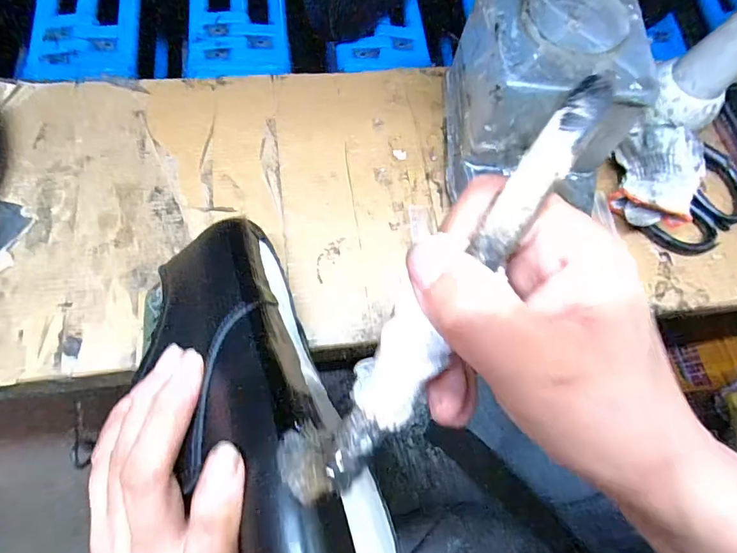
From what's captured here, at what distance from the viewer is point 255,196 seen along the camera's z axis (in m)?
0.35

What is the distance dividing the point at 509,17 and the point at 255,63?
249mm

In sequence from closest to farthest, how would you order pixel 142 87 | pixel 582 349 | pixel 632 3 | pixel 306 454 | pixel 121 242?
pixel 582 349 < pixel 306 454 < pixel 632 3 < pixel 121 242 < pixel 142 87

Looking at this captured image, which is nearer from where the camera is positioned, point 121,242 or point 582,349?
point 582,349

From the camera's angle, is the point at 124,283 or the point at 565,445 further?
the point at 124,283

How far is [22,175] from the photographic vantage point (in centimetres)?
34.3

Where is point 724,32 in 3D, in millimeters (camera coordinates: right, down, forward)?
(255, -174, 329)

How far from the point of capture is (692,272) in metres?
0.36

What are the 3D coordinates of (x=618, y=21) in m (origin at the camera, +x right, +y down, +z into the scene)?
(0.153, -0.156, 0.281)

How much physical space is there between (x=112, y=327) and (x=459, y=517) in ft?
0.99

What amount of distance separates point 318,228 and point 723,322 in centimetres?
74.0

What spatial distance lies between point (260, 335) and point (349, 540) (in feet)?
0.30

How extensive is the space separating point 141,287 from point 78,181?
101 millimetres

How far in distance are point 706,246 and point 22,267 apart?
506 millimetres

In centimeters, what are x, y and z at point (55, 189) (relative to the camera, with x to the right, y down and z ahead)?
(-23.2, -6.4, 34.1)

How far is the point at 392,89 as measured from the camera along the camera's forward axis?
395mm

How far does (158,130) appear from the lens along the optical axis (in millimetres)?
363

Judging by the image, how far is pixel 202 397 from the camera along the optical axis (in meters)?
0.19

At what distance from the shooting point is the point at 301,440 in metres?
0.15

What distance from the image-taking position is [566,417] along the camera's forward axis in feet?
0.42

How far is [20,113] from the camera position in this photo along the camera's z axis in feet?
1.18

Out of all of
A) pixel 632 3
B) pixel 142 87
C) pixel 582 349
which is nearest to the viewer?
pixel 582 349

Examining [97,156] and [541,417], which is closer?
[541,417]
